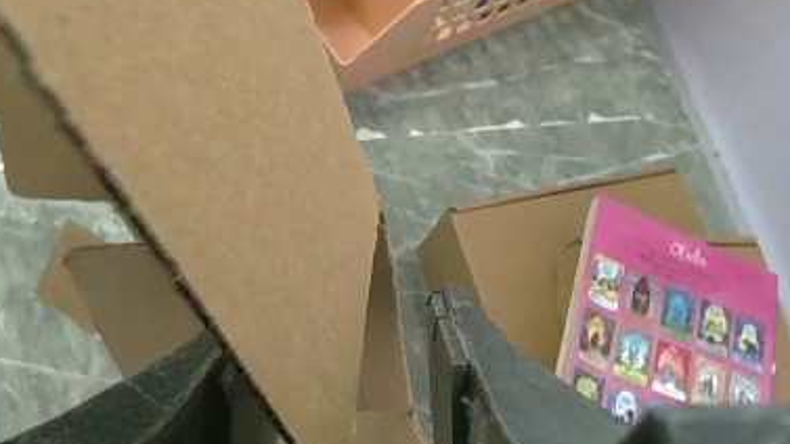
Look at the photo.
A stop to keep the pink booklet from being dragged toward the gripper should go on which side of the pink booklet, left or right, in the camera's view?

left

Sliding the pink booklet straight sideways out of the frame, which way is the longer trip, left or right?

left

